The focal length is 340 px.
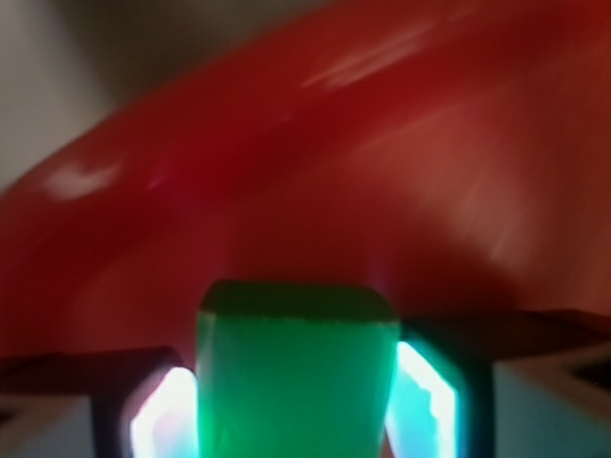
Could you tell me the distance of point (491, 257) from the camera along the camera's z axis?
0.237ft

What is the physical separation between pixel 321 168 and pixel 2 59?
0.071 metres

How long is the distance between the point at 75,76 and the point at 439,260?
8.5 centimetres

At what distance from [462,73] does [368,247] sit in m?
0.039

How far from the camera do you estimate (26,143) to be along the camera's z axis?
6.5 cm

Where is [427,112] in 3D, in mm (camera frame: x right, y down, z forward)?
(24, -23, 67)

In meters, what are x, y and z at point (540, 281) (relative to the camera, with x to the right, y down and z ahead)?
(0.053, 0.012, 0.073)

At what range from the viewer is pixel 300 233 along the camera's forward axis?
71mm

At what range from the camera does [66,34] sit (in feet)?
0.202

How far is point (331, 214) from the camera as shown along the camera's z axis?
70mm

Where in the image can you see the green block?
(295, 384)

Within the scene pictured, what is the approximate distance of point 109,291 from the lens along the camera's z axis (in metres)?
0.072

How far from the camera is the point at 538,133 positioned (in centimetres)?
6.8

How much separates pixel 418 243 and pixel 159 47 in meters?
0.066

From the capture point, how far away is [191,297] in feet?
0.237

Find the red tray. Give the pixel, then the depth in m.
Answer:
[317, 159], 0.068 m
